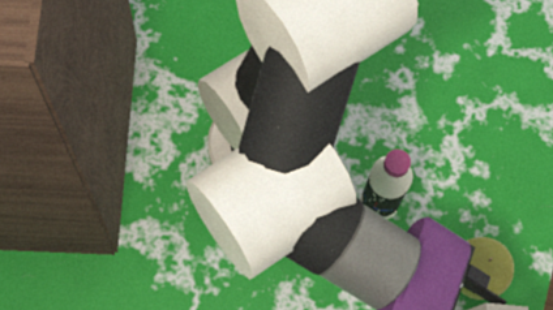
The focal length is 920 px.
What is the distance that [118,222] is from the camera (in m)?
1.134

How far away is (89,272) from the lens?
3.711ft

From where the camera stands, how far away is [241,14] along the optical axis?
0.767m

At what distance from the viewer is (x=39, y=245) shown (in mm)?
1111

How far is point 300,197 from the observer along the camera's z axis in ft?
2.458

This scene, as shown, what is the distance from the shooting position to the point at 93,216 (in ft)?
3.279

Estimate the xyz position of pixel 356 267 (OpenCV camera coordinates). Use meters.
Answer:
(0.068, 0.095, 0.775)

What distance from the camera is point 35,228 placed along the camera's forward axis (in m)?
1.047

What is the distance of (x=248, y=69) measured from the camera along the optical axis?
2.979 ft

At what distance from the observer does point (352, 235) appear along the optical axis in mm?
770
